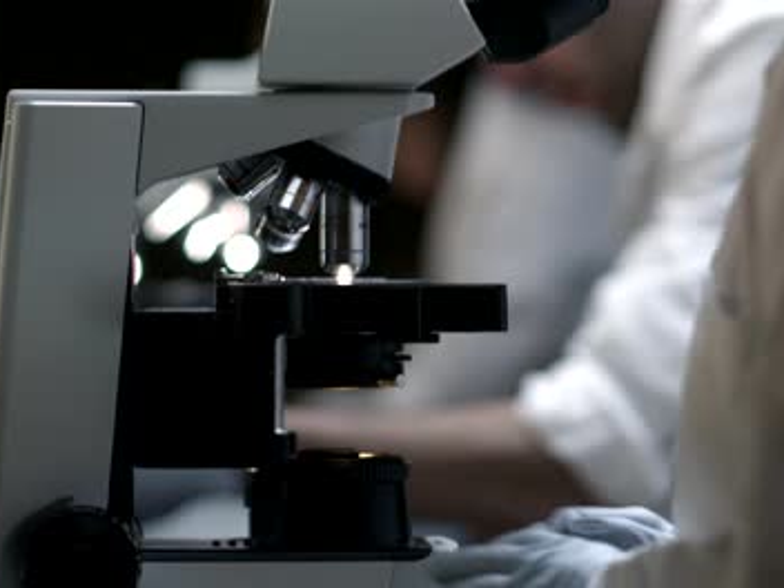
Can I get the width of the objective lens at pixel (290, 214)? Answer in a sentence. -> The true width of the objective lens at pixel (290, 214) is 0.02 m.
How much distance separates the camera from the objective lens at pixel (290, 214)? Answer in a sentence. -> The range from the camera to the objective lens at pixel (290, 214) is 1.32 m.
